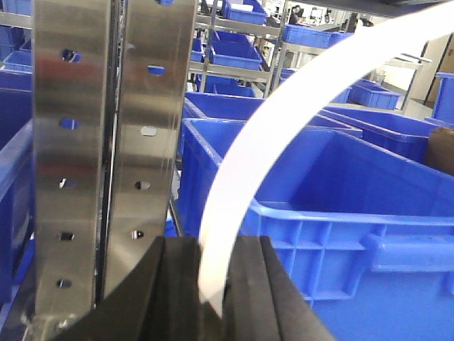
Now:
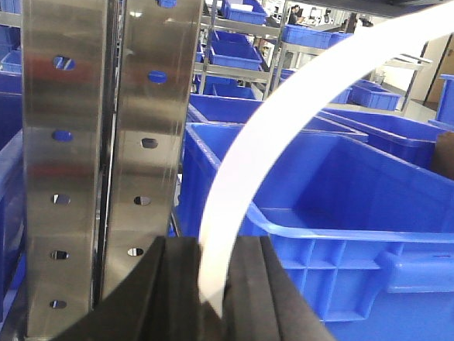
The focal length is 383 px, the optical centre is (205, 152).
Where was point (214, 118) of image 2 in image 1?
[214, 115]
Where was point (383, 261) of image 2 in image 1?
[367, 242]
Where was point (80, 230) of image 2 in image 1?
[84, 217]
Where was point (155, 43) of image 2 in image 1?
[153, 39]
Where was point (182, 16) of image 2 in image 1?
[179, 13]
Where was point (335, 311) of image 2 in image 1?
[323, 290]
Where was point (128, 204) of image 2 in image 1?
[129, 193]
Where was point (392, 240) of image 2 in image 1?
[375, 222]
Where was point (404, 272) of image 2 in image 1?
[386, 252]
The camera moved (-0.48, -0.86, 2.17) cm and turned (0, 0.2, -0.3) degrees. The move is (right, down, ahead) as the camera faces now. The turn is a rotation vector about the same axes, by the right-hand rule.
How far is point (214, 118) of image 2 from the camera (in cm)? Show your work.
Match in image 1: (214, 115)
Lens distortion: small
Without the rotation = (214, 115) rotated by (0, -0.2, 0.3) degrees = (213, 115)
Disparity in y = 115 - 118 = -3 px, too small to triangulate
Depth by eye ≈ 116.2 cm
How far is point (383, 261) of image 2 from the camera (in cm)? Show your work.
Match in image 1: (367, 242)
Lens distortion: small
Without the rotation = (367, 242) rotated by (0, -0.2, 0.3) degrees = (365, 243)
Disparity in x = 365 - 383 = -18 px
Pixels from centre = 365 - 205 = 160 px
Depth = (focal length * move right - pixels from centre * move ahead) / disparity = (383 * (-0.48) - 160 * 2.17) / (-18) = (-183.84 - 347.2) / (-18) = -531.04 / (-18) = 29.5 cm
